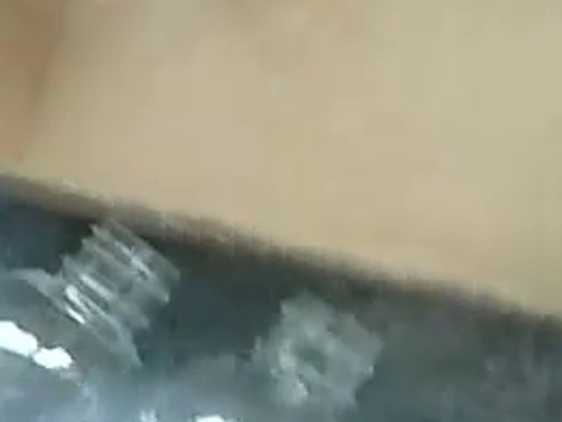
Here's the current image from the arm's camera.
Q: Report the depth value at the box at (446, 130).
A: 0.188 meters
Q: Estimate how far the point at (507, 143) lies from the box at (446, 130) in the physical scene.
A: 0.011 meters
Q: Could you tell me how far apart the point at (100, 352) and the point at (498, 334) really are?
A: 0.071 meters
